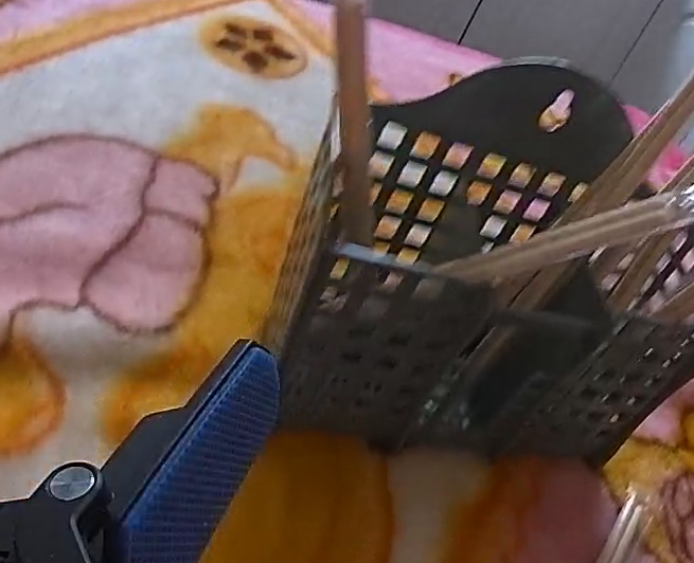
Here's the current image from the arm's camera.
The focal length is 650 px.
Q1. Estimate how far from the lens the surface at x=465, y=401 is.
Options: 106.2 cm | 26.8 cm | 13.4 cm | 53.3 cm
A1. 26.8 cm

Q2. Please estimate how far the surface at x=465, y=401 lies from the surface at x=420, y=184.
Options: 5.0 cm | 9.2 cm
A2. 9.2 cm

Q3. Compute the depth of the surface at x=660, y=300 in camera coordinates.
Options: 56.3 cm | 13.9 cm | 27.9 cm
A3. 27.9 cm

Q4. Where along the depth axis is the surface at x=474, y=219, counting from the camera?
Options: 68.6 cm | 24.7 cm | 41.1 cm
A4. 24.7 cm

